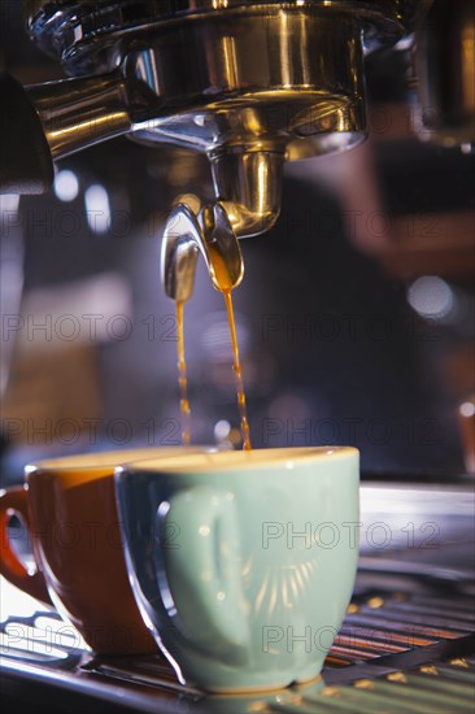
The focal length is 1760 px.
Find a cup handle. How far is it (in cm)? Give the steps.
Position in the image: (203, 569)
Endpoints: (191, 488), (214, 651)
Size in the image = sqrt((214 - 191)**2 + (651 - 488)**2) = 165 px
True size ~ 4.0 cm
Depth = focal length * true size / size in the image = 1760 * 4.0 / 165 = 42.7 cm
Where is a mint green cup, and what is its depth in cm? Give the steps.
Position in the image: (243, 561)
Endpoints: (243, 452), (243, 691)
Size in the image = 691 - 452 = 239 px
True size ~ 5.9 cm
Depth = focal length * true size / size in the image = 1760 * 5.9 / 239 = 43.4 cm
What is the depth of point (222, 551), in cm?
42.7
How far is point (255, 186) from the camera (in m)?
0.49
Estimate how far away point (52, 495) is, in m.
0.49
